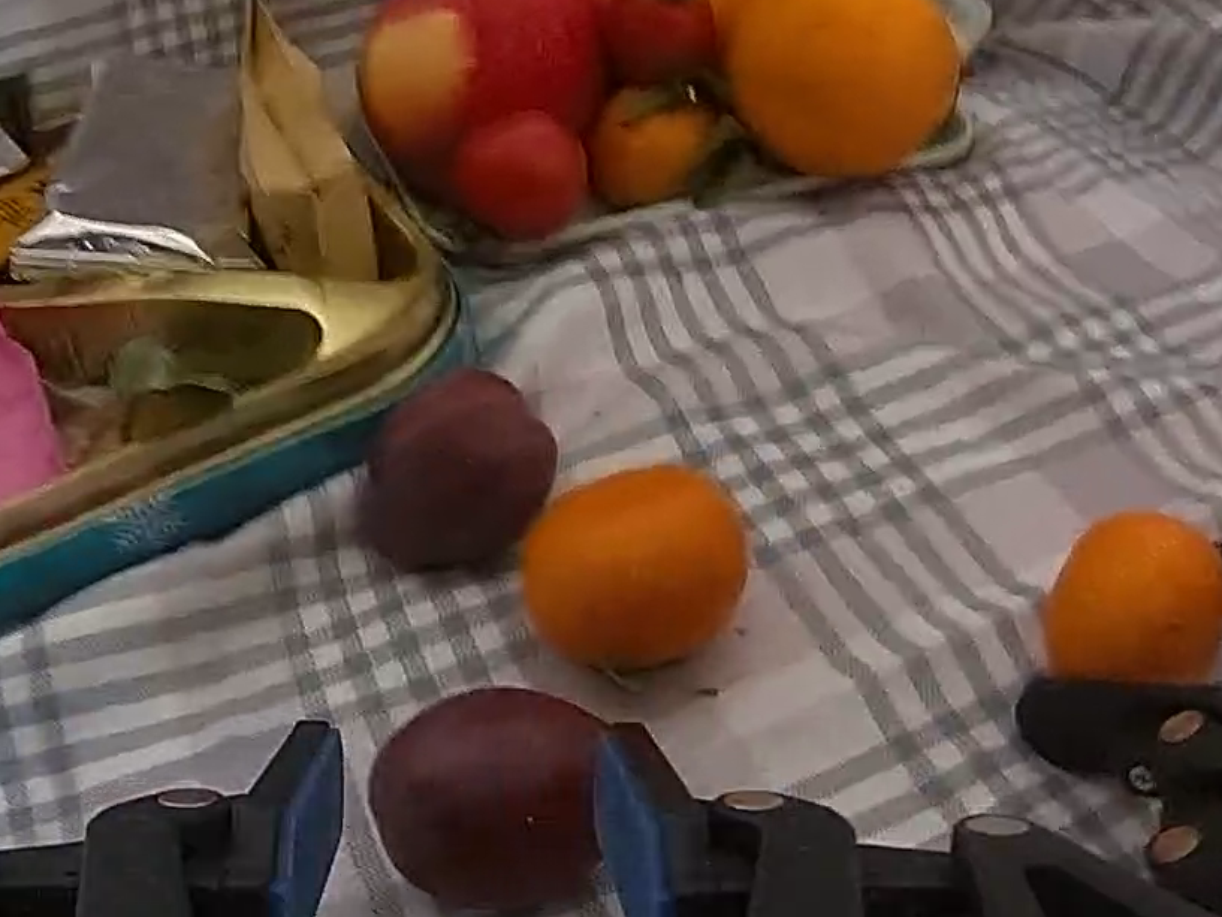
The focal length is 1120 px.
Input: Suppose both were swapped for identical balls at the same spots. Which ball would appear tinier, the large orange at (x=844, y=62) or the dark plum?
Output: The large orange.
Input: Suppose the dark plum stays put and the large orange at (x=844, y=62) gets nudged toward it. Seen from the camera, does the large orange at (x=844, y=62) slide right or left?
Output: Left.
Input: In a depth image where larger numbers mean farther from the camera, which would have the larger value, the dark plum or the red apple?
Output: The red apple.
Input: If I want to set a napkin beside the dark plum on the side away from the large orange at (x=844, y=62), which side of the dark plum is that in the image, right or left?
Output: Left.
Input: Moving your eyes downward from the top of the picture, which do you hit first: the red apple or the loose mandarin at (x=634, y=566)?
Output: The red apple.
